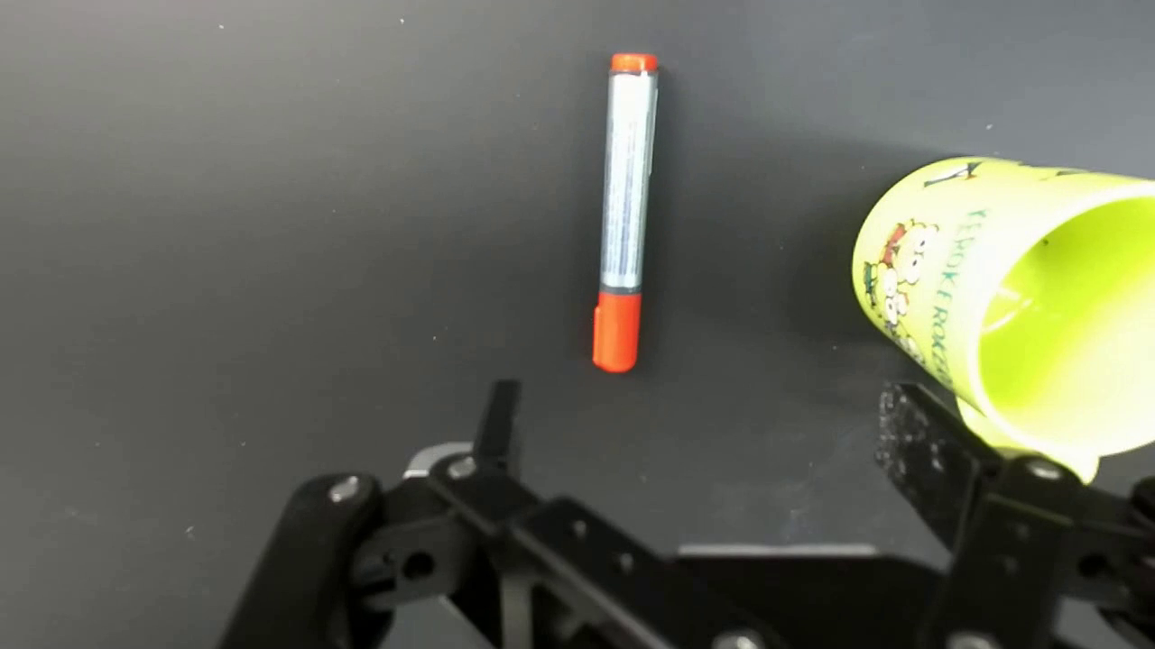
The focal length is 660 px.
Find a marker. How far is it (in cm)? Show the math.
Pixel: (632, 111)
Endpoints: (614, 372), (635, 53)
Size in pixels = √((635 - 614)² + (372 - 53)²) = 320 px
Actual size ≈ 12.8 cm
Distance = focal length · actual size / size in pixels = 660 · 12.8 / 320 = 26.4 cm
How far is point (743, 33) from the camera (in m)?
0.259
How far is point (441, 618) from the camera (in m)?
0.351
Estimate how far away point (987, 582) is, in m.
0.081
